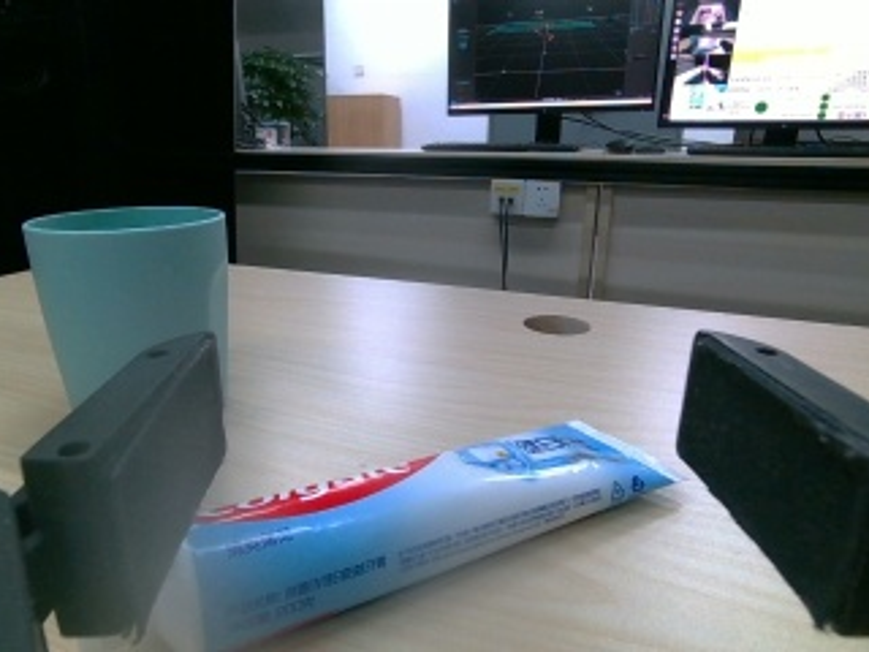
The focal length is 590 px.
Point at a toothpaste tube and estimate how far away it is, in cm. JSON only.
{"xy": [302, 550], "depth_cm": 16.0}
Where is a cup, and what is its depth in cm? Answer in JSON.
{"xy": [128, 264], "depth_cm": 23.7}
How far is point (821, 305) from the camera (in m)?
1.29
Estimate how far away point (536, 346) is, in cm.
40.0
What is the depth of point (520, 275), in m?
1.51
